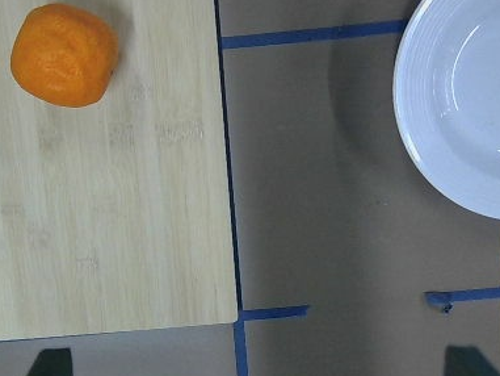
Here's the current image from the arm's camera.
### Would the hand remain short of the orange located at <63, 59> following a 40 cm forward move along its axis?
nope

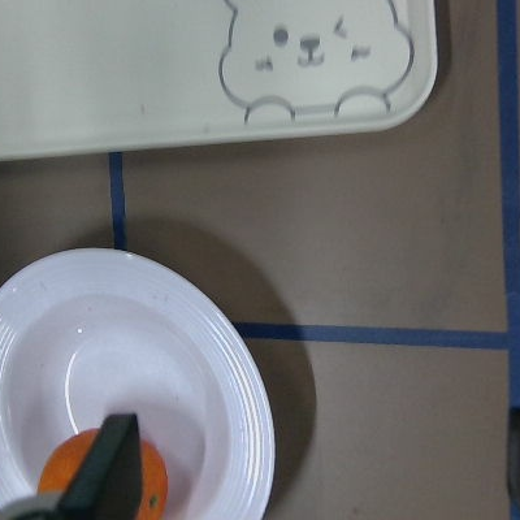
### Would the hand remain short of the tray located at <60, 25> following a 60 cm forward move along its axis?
nope

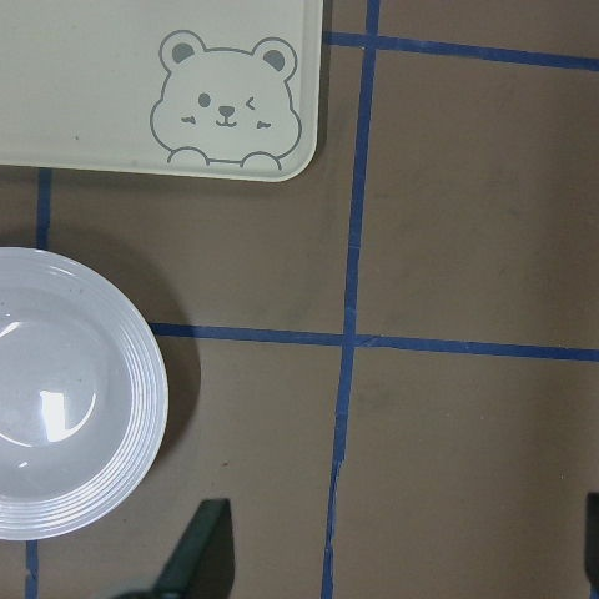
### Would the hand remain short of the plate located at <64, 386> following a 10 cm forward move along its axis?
yep

